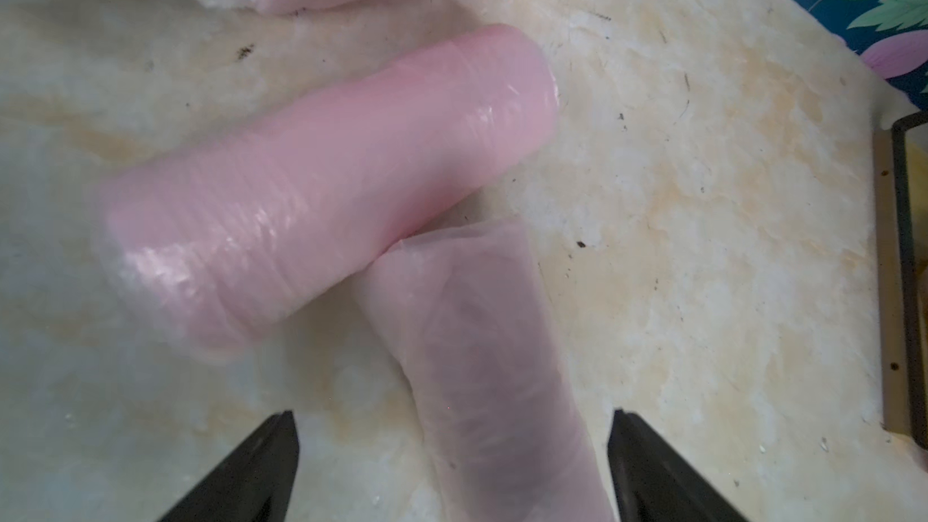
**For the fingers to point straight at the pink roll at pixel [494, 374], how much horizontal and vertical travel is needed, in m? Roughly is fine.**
Right 0.01 metres, up 0.00 metres

